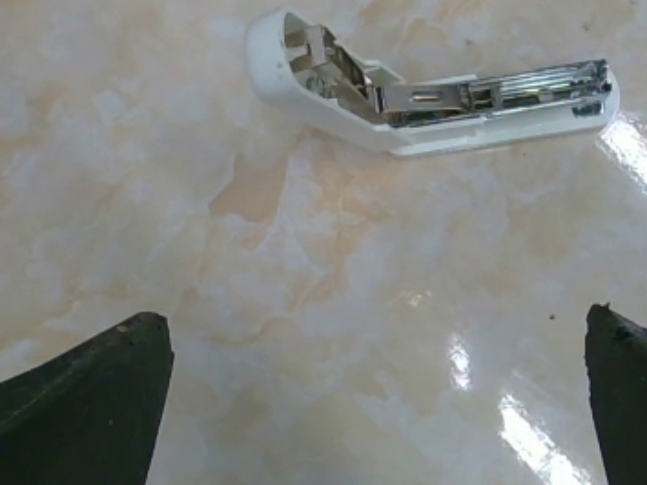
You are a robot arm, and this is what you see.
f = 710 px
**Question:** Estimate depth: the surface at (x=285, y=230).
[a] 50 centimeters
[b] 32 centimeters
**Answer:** [b]

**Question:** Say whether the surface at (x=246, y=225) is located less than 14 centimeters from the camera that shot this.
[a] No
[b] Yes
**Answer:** [a]

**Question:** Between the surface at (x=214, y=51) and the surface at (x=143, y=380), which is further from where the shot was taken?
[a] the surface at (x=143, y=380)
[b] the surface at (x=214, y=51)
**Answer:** [b]

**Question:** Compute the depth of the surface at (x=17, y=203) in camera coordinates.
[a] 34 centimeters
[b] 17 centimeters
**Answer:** [a]

